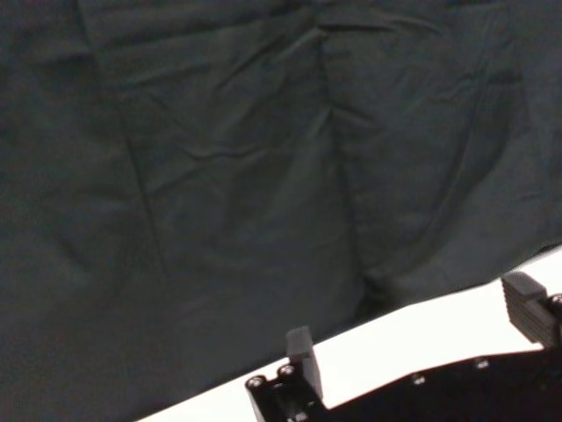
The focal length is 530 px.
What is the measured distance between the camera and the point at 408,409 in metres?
0.128

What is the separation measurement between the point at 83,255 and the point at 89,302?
0.035m

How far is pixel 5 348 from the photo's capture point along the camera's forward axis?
0.349 m

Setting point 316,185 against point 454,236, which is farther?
point 454,236

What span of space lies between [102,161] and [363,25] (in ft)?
0.735

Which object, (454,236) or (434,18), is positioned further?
(454,236)

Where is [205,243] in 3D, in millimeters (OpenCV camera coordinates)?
(-61, 17, 390)

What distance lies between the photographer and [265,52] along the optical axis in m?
0.386

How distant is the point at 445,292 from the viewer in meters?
0.486

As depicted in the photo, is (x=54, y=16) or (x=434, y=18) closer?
(x=54, y=16)

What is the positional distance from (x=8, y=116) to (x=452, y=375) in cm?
29.7

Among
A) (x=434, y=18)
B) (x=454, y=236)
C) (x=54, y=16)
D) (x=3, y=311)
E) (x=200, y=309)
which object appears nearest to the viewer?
(x=54, y=16)

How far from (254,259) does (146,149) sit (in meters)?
0.120

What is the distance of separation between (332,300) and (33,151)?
0.263 m

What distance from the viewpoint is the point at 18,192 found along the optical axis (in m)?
0.332

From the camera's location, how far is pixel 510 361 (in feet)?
0.446

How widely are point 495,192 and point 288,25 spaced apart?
0.782ft

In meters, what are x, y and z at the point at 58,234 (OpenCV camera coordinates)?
(-0.149, 0.009, 0.346)

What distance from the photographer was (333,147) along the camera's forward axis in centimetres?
43.9

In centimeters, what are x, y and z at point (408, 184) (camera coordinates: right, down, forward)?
(10.6, -3.2, 46.0)

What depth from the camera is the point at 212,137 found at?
0.375 m

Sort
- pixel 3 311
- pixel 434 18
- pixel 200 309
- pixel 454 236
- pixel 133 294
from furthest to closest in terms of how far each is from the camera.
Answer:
pixel 454 236 > pixel 434 18 > pixel 200 309 > pixel 133 294 > pixel 3 311

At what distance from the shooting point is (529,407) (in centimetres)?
12.6
